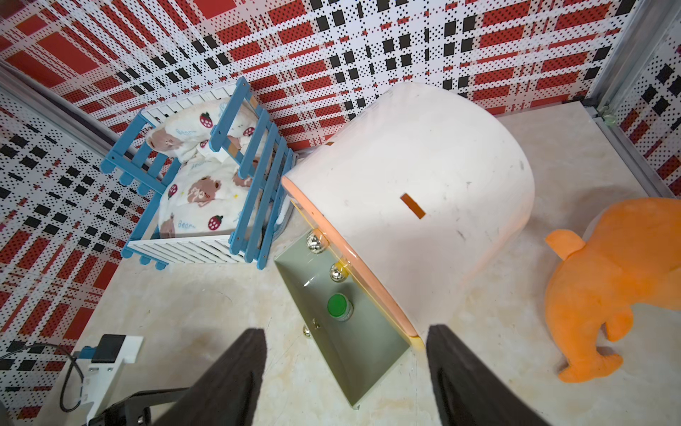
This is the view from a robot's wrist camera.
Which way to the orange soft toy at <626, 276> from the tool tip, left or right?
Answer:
I'd say right.
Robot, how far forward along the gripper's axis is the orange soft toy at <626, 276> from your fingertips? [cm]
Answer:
The orange soft toy at <626, 276> is 14.2 centimeters ahead.
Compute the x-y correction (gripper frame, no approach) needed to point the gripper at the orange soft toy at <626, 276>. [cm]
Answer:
In the gripper's frame, pointing the fingers straight at the orange soft toy at <626, 276> calls for a shift of 30.7 centimeters to the right and 9.0 centimeters down.
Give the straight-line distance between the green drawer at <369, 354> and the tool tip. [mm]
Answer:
The gap is 306 millimeters.
